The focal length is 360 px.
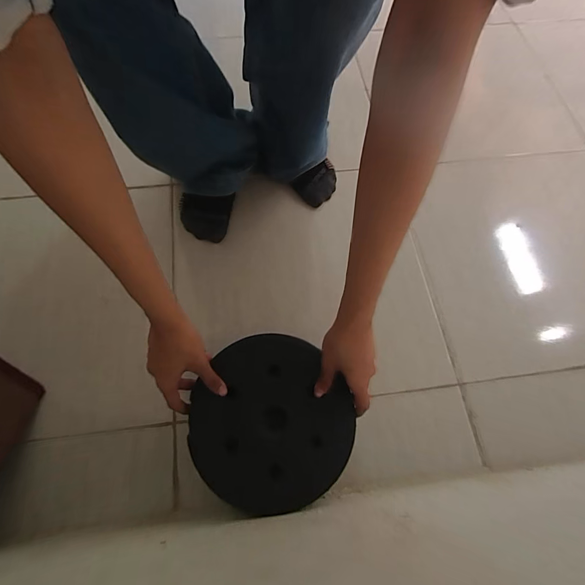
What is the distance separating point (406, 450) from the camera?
0.47 meters

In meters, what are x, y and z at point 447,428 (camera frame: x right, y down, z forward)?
(0.210, 0.184, 0.488)

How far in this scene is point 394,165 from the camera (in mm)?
261

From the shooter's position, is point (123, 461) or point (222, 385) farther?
point (123, 461)

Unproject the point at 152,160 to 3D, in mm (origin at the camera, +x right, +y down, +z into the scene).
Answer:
(-176, -165, 441)

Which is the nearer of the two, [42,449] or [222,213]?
[42,449]

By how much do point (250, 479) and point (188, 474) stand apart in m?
0.11

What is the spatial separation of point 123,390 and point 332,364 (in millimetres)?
296

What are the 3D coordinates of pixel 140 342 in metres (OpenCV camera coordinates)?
(-0.220, 0.072, 0.507)

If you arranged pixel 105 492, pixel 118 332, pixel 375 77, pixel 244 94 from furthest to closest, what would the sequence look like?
pixel 244 94 → pixel 118 332 → pixel 105 492 → pixel 375 77

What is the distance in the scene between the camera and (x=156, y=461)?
0.45 m

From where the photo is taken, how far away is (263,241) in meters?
0.58

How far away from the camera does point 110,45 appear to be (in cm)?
29.0

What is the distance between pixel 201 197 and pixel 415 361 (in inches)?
16.72

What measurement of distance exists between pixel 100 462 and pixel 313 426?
274 mm

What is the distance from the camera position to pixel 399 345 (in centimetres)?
54.4

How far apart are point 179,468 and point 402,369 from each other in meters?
0.33

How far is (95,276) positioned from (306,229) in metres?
0.34

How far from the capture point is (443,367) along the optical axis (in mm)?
516

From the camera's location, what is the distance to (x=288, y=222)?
0.60 m

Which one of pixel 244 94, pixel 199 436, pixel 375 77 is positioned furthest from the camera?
pixel 244 94

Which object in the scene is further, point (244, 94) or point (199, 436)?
point (244, 94)

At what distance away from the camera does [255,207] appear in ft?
1.98
